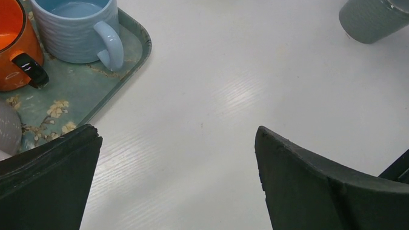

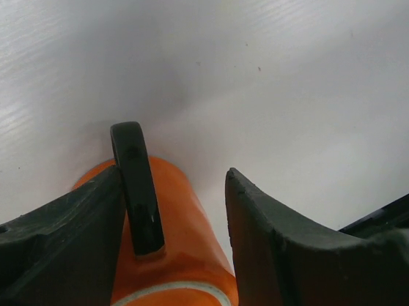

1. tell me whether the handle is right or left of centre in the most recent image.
Left.
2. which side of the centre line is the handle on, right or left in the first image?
Left.
